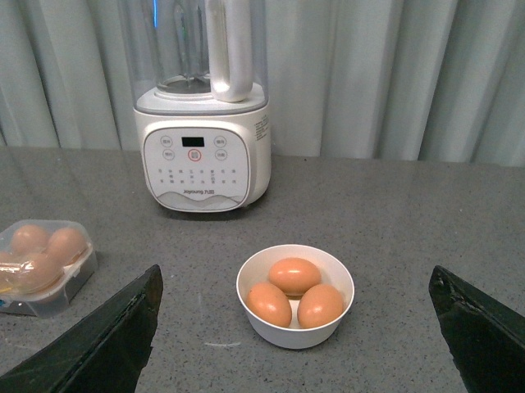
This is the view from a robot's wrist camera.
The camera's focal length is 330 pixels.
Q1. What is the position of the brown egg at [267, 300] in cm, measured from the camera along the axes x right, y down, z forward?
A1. (0.4, 9.8, 31.9)

